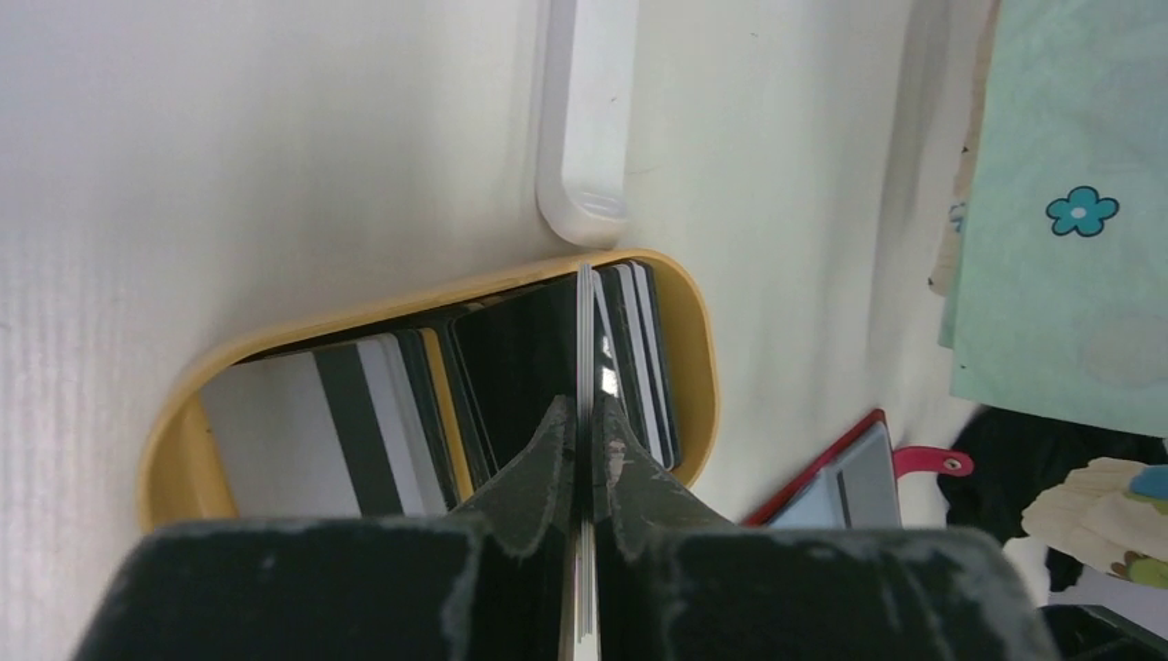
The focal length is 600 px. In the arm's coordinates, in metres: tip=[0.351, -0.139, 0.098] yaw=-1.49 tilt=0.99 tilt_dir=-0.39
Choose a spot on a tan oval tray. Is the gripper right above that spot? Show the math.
Tan oval tray: pixel (183, 492)
Spot straight below the gripper: (496, 384)
Gap right in the image ≈ -0.084 m
Gap up in the image ≈ -0.024 m
Image right, in the arm's axes = (cos(yaw), sin(yaw)) = (cos(-1.49), sin(-1.49)) = (0.081, -0.997)
Image up, in the arm's axes = (-sin(yaw), cos(yaw)) = (0.997, 0.081)
Move = gap right × image right + gap up × image up = -0.084 × (0.081, -0.997) + (-0.024) × (0.997, 0.081) = (-0.031, 0.082) m
Goal = tip + move = (0.351, -0.139) + (-0.031, 0.082) = (0.320, -0.057) m
Length of the move = √((-0.031)² + 0.082²) = 0.088 m
Lined up (within 0.02 m)? 0.088 ≥ 0.02, so no
